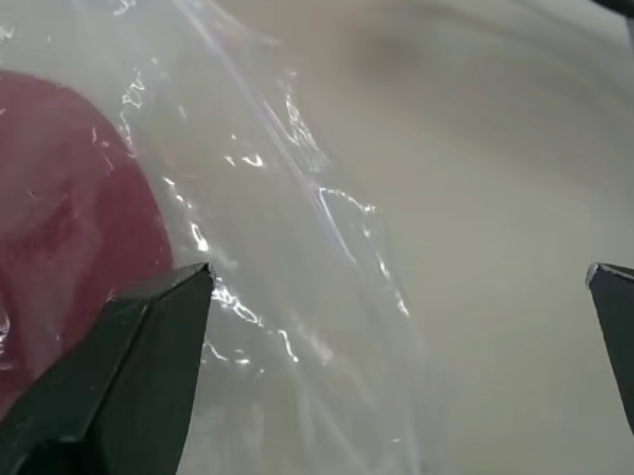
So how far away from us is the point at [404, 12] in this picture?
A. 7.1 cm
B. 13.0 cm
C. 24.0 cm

C

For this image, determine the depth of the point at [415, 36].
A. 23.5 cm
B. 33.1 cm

A

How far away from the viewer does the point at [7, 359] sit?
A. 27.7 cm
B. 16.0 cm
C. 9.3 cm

C

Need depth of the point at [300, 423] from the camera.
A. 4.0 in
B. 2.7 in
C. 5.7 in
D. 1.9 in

C

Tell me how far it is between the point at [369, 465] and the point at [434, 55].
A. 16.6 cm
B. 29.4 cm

A

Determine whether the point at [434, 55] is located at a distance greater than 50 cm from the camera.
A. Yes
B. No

B

